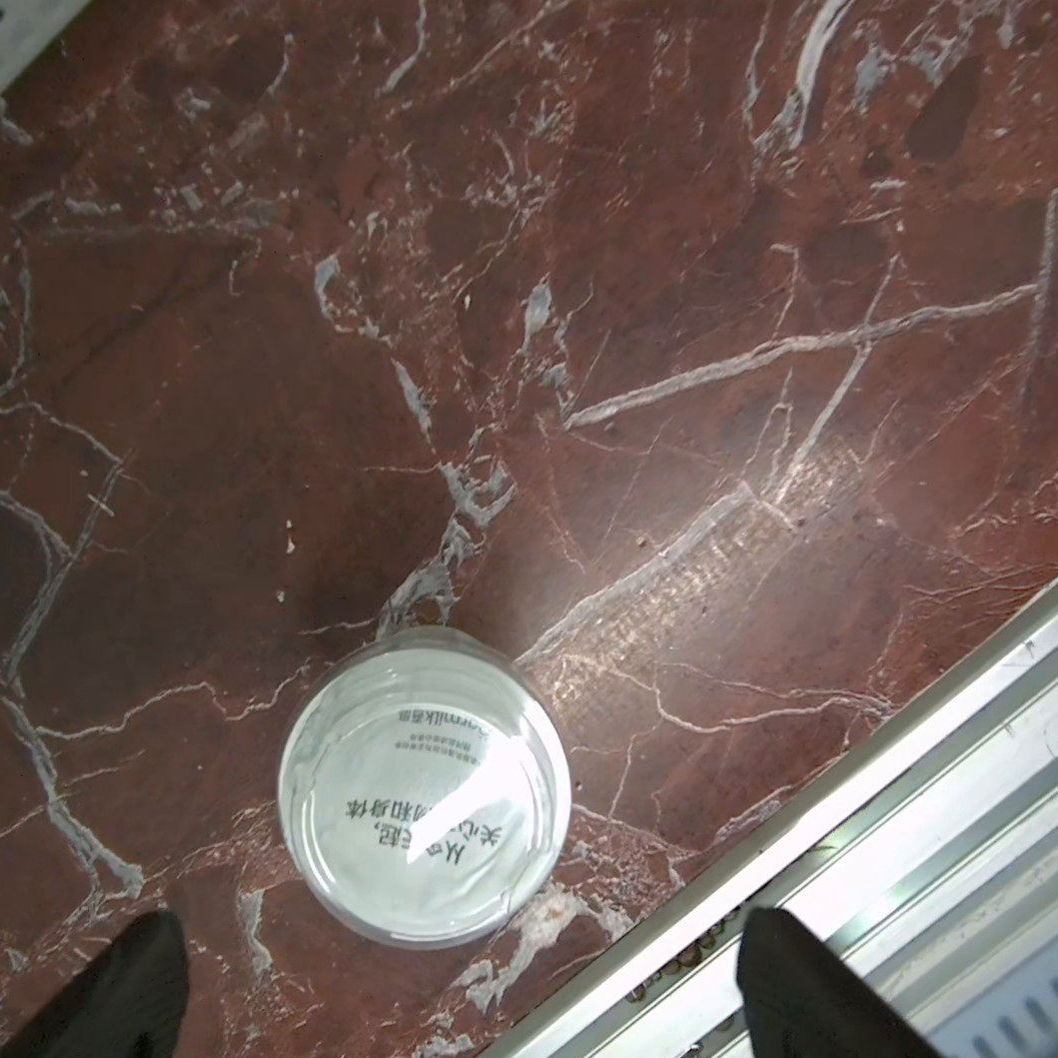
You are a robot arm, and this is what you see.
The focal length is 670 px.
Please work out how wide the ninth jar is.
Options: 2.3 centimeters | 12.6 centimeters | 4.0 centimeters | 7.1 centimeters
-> 7.1 centimeters
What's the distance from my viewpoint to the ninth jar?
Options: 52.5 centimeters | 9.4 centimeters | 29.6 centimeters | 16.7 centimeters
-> 16.7 centimeters
